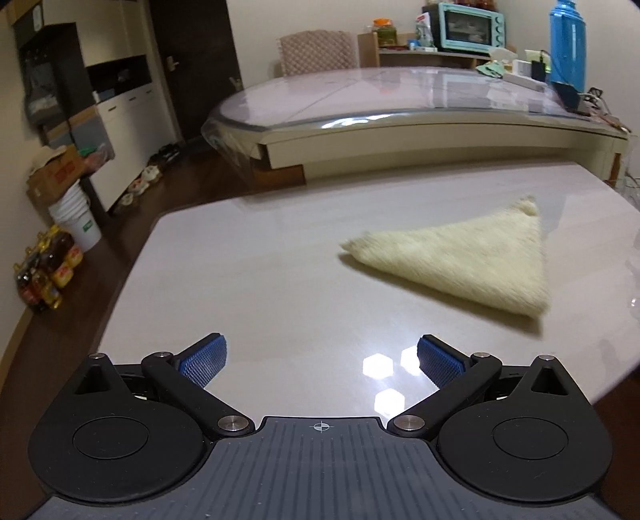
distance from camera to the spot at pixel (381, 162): 44.9 centimetres
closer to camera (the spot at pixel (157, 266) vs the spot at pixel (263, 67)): the spot at pixel (157, 266)
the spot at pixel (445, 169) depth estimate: 43.9 centimetres
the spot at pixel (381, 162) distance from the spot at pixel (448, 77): 54.2 centimetres
